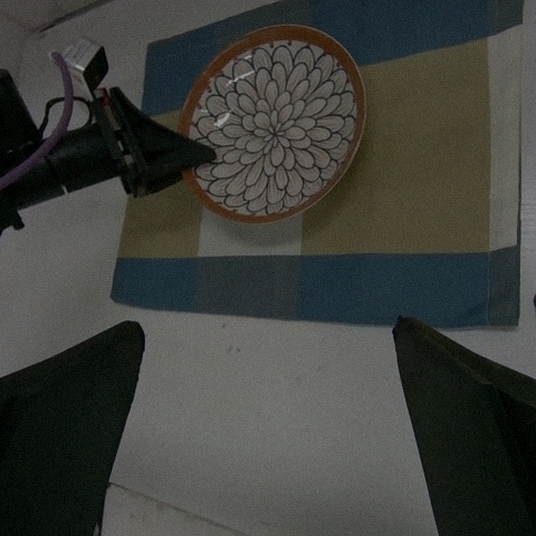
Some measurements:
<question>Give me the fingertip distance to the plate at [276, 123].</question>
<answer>About 35.7 cm.</answer>
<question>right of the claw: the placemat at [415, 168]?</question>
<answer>Yes.</answer>
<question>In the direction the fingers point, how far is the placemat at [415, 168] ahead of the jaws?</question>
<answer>About 23.5 cm.</answer>
